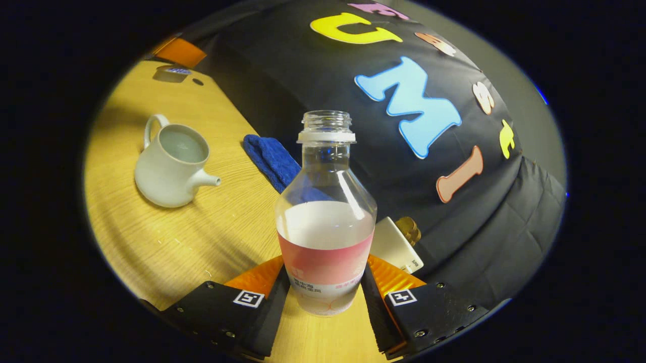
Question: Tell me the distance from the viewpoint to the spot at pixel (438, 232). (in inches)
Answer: 21.6 in

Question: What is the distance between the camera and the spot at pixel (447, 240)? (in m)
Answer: 0.547 m

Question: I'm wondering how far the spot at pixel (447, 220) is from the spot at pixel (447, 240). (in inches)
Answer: 4.9 in

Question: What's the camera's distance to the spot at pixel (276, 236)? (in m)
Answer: 0.251 m

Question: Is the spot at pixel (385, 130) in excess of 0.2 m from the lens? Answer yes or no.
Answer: Yes

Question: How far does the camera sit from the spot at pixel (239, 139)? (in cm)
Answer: 36.5 cm

